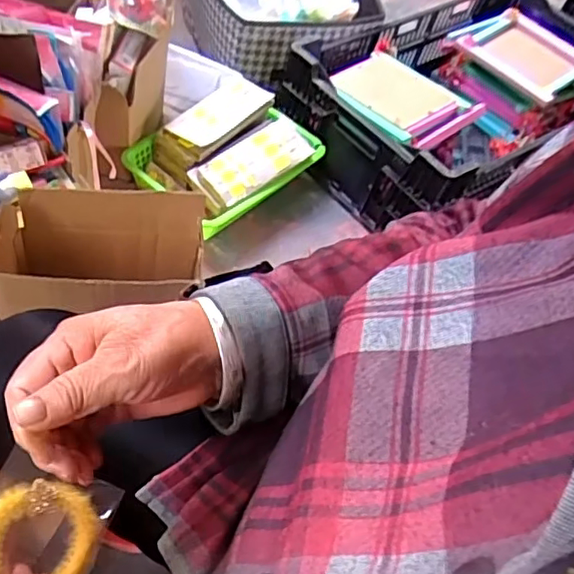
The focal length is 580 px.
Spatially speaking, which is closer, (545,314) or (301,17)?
(545,314)

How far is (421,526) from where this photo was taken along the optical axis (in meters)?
0.19

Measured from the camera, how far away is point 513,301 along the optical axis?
0.798 feet

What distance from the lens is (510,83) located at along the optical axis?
1.36 meters

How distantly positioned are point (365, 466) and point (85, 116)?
82.1cm

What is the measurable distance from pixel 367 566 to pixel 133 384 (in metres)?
0.13

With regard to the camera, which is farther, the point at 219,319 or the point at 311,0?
the point at 311,0

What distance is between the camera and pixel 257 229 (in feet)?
3.60

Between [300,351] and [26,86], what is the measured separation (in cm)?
61.7

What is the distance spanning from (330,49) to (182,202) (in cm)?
71.5

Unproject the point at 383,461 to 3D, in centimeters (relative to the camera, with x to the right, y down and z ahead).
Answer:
(3.4, 6.8, 22.2)

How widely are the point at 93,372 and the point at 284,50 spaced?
1068mm

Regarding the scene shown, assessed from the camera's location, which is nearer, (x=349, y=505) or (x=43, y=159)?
(x=349, y=505)

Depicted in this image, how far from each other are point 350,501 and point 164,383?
106mm

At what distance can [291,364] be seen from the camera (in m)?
0.32

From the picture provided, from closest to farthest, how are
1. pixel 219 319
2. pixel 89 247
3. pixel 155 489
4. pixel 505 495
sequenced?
pixel 505 495, pixel 219 319, pixel 155 489, pixel 89 247

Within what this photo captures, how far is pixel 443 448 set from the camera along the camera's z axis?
0.21 meters

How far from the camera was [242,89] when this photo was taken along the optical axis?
3.799 feet

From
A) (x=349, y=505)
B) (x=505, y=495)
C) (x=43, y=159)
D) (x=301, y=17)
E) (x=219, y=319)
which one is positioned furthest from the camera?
(x=301, y=17)

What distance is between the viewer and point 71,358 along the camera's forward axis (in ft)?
0.88

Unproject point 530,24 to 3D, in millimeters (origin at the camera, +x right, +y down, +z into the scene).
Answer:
(456, -503, 1406)

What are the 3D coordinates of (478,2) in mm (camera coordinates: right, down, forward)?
(358, -556, 1410)

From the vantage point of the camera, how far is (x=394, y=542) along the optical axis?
0.634ft
